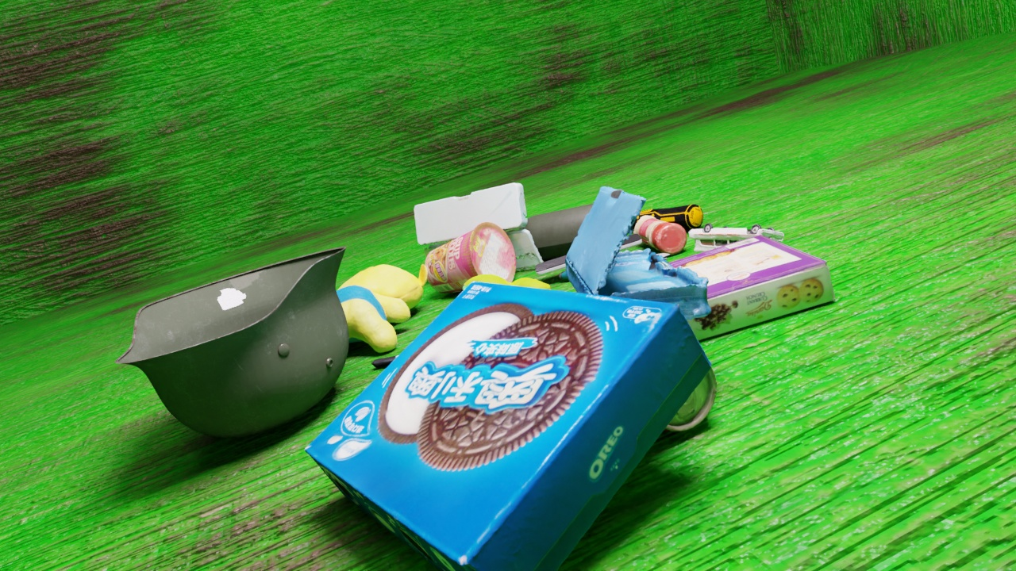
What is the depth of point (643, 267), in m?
0.59
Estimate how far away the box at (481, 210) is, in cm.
110.9
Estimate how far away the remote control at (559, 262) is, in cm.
98.3
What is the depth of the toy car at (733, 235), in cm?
86.1
